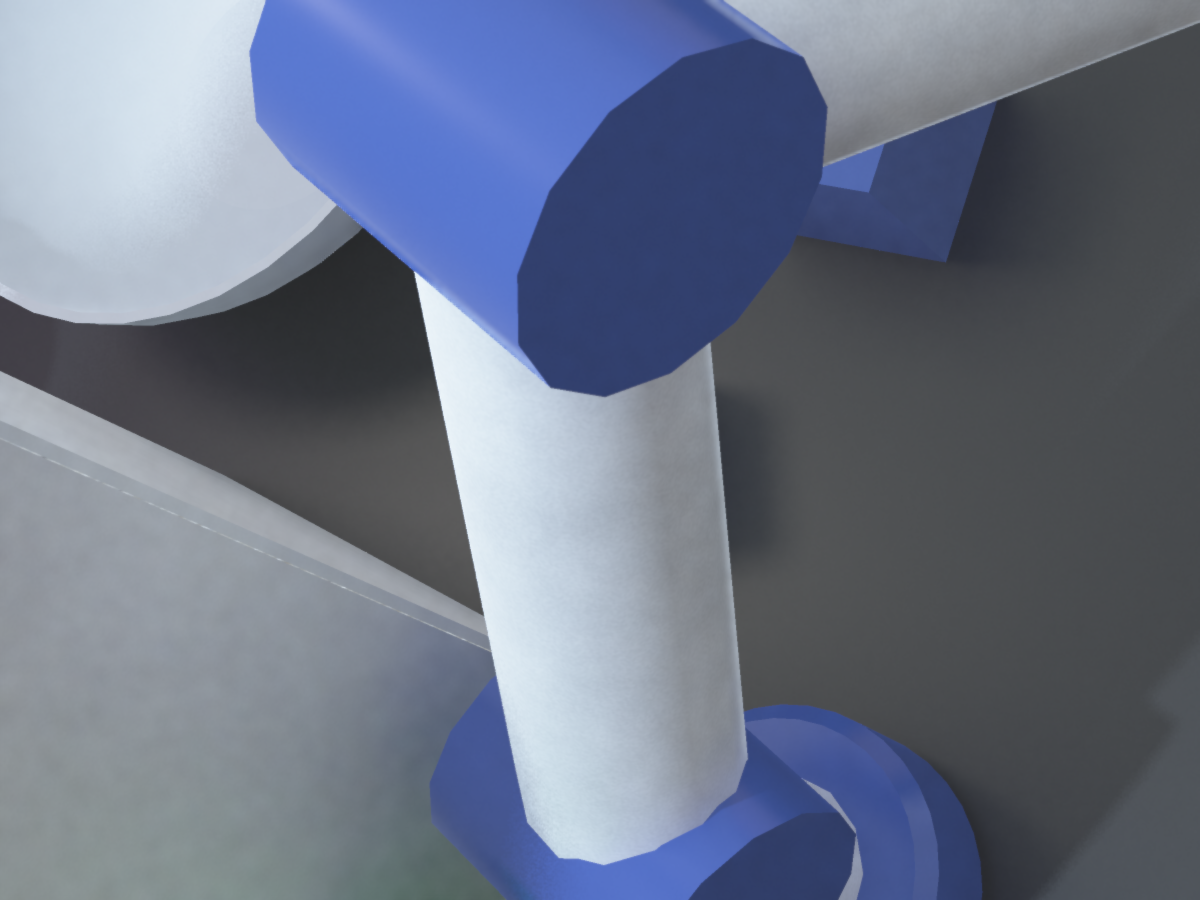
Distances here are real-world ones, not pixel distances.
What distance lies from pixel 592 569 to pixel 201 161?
37.3 cm

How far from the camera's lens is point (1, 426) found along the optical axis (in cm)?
49.4

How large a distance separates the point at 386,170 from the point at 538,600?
4.17 inches

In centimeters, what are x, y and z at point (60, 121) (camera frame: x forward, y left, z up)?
(83.2, 15.8, 9.6)

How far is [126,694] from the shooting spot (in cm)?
54.1

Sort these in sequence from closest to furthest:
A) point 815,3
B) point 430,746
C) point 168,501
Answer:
point 815,3, point 168,501, point 430,746

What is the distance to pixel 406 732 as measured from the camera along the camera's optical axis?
618mm

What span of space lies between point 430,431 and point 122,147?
14.4cm

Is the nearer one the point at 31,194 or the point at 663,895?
the point at 663,895

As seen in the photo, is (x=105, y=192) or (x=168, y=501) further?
(x=105, y=192)

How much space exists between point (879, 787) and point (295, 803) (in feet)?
0.43

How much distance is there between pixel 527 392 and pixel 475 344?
12 mm

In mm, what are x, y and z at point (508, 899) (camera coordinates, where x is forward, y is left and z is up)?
(585, 19, -93)

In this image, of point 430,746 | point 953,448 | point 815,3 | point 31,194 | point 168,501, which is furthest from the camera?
point 31,194

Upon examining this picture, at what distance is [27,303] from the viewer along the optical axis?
0.77 m

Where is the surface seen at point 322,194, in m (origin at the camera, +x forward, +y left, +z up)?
(0.799, 0.078, 0.072)

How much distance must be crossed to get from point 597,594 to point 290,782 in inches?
5.03

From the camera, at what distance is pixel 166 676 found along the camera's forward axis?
548 mm

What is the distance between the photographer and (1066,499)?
0.67 meters

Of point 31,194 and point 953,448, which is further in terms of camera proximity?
point 31,194

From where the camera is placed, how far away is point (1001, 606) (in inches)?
26.49

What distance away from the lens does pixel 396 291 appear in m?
0.78

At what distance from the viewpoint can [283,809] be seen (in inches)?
23.37
